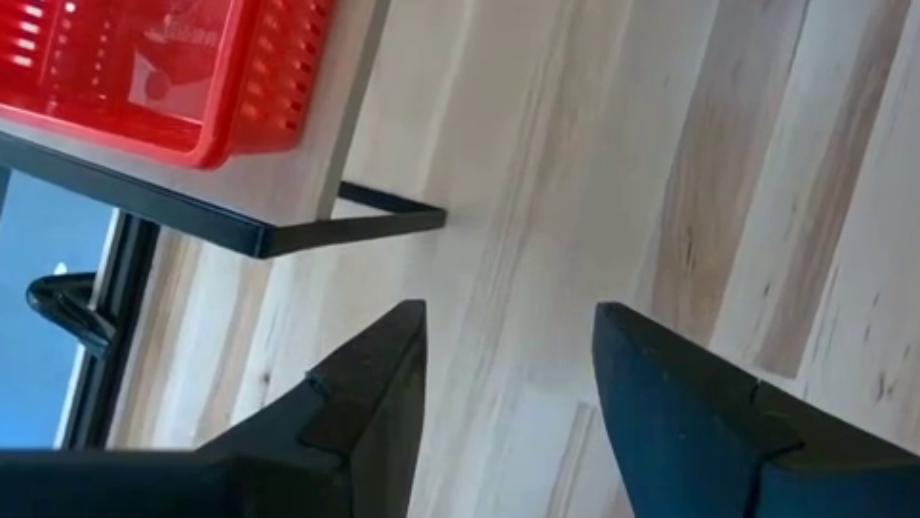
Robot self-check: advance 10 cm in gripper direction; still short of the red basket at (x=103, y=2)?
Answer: Yep
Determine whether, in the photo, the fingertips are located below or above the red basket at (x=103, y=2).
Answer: Below
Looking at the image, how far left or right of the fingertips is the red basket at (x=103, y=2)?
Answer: 165 mm left
